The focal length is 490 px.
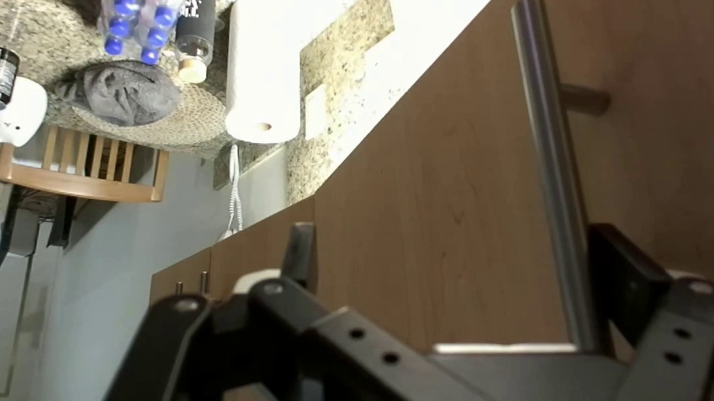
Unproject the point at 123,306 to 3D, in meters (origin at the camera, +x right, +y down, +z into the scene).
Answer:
(-1.044, 0.473, 2.188)

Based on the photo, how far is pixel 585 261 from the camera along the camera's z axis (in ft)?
0.461

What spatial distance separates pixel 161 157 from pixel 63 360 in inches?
77.98

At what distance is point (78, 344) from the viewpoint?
2699 millimetres

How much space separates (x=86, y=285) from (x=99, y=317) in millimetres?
437

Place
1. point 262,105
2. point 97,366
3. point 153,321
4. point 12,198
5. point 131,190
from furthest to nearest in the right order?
point 97,366
point 12,198
point 131,190
point 262,105
point 153,321

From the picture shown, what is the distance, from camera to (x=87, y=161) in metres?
1.610

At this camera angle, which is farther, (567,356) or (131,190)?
(131,190)

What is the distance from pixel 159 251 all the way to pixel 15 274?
90.17 inches

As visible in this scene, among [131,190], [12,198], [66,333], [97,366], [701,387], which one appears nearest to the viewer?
[701,387]

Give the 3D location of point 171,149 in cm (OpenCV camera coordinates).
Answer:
(-57.2, -15.8, 149.9)

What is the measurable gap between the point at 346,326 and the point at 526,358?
0.118ft

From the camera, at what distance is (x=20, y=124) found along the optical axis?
1.076 meters

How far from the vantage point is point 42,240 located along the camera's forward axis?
3.380 metres

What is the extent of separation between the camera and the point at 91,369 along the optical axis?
2.412 meters

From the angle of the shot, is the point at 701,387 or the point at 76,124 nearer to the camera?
the point at 701,387

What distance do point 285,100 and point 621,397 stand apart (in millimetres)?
979

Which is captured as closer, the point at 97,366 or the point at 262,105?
the point at 262,105

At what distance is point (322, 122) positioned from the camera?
1107 millimetres

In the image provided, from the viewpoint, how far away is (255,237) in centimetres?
62.4

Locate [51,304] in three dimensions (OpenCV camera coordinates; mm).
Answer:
(-2227, 762, 3578)

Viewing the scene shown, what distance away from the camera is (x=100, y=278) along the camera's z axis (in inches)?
102.47

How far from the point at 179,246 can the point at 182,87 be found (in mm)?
776
